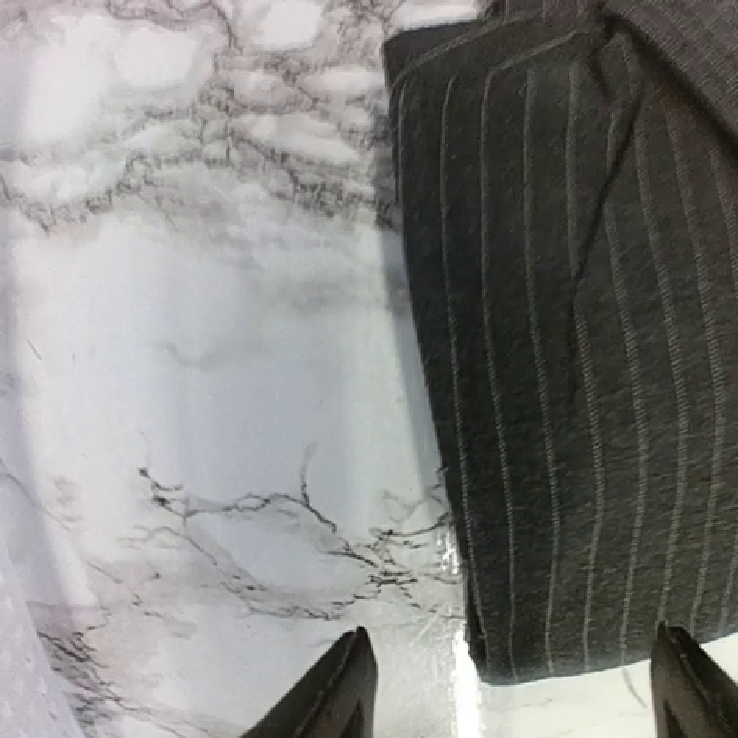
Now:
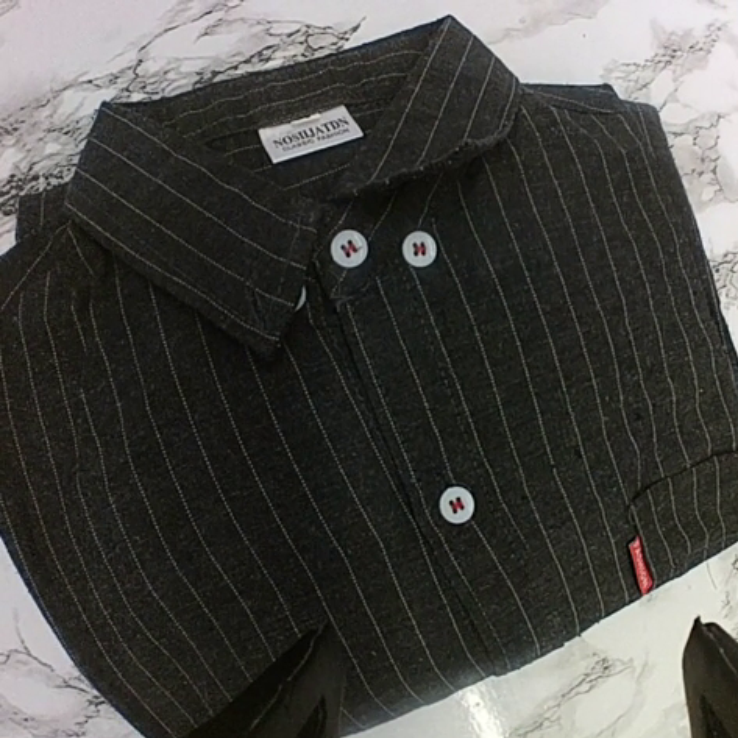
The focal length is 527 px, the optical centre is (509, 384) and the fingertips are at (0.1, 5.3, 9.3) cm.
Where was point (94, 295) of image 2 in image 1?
[644, 114]
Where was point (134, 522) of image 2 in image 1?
[652, 369]
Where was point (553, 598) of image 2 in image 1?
out of view
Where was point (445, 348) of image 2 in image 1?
out of view
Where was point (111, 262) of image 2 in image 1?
[662, 92]
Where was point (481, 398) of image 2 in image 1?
out of view
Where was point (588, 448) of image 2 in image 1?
out of view
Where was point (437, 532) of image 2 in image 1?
out of view
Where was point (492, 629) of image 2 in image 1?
out of view
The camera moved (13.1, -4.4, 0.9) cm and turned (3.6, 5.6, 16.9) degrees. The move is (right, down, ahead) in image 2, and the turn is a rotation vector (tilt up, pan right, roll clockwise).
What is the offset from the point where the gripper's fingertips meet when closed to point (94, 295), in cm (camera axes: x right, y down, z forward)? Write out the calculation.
Match in image 1: (644, 114)
Lens distortion: too large to triangulate
Depth by eye ≈ 12.7 cm
Right of the camera ≈ -12.9 cm
Down from the camera ≈ -2.8 cm
From the fingertips = (right, down, depth) - fingertips = (-12.9, -2.8, 12.7) - (0.1, 5.3, 9.3) = (-13.0, -8.1, 3.4) cm
Between the fingers? no
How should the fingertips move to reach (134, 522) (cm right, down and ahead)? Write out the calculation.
Match in image 1: (652, 369)
Lens distortion: too large to triangulate
Depth by eye ≈ 12.3 cm
Right of the camera ≈ -10.9 cm
Down from the camera ≈ 4.0 cm
From the fingertips = (right, down, depth) - fingertips = (-10.9, 4.0, 12.3) - (0.1, 5.3, 9.3) = (-11.0, -1.3, 3.0) cm
Between the fingers? no
